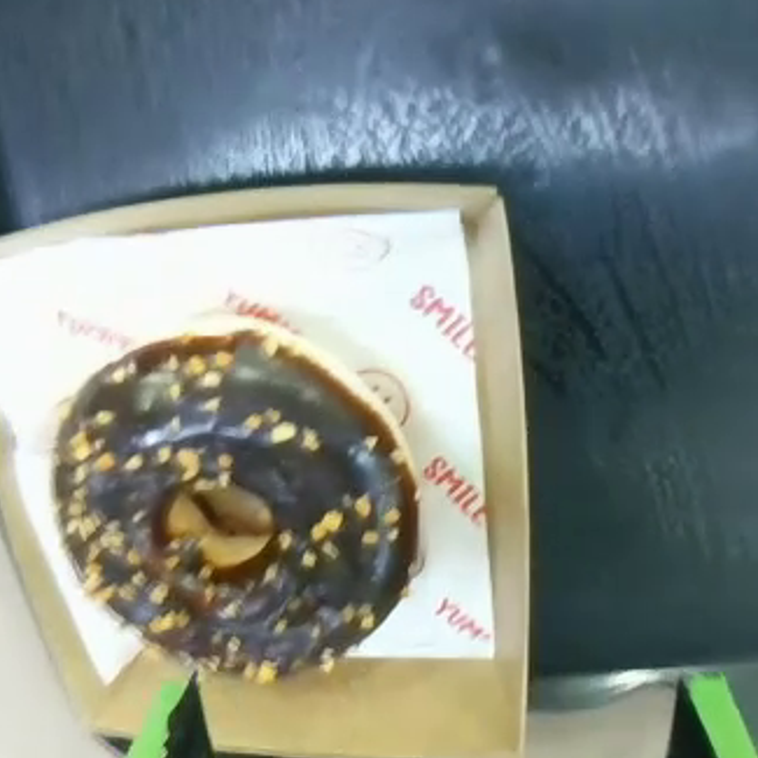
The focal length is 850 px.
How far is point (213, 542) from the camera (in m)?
0.197
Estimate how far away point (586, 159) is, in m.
0.182
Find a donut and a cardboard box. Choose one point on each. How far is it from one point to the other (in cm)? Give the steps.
Donut: pixel (232, 476), depth ≈ 18.7 cm
Cardboard box: pixel (372, 710), depth ≈ 22.0 cm
Offset across the image ≈ 6.9 cm
Depth offset = 22.0 − 18.7 = 3.3 cm
Total distance = √(offset across the image² + depth offset²) = √(6.9² + 3.3²) = 7.6 cm
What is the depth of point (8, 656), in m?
0.278
